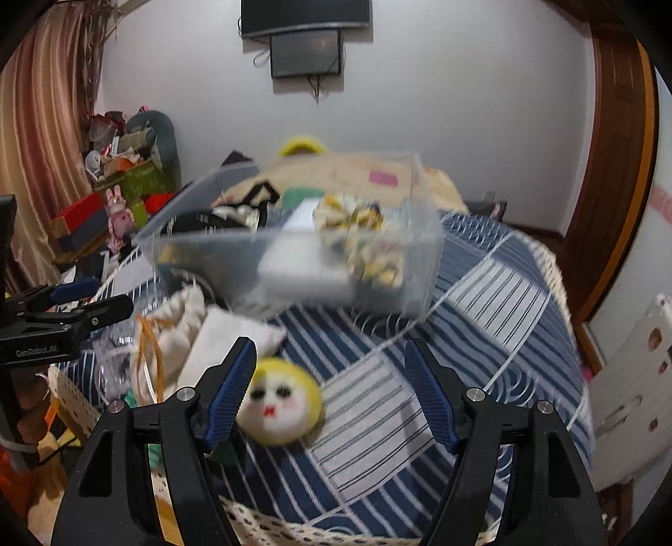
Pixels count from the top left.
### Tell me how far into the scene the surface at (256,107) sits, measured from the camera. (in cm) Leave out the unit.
129.8

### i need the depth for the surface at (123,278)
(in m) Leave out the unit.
0.274

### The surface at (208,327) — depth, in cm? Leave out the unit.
15.2

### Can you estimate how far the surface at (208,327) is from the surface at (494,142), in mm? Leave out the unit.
1848

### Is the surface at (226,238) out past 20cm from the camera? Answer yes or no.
no

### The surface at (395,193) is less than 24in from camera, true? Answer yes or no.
yes

